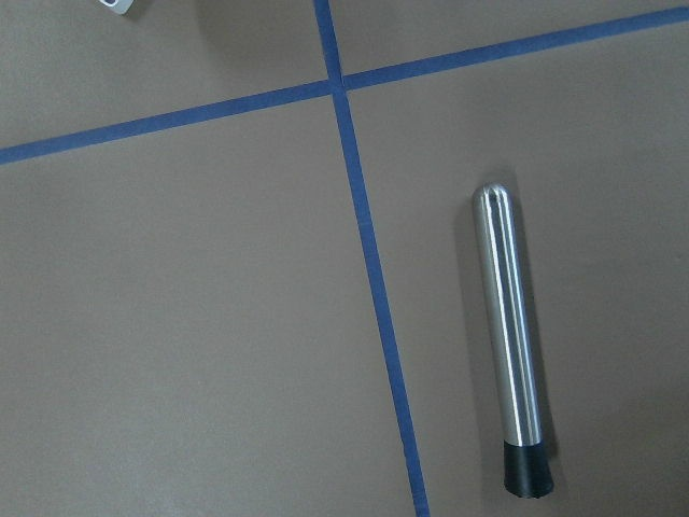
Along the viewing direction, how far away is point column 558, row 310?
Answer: 34.5 cm
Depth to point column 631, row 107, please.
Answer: 33.1 cm
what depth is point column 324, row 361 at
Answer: 35.0 cm
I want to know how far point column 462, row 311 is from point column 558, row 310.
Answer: 6.6 cm
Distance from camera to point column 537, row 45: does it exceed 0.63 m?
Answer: no
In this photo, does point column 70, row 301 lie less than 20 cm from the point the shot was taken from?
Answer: no
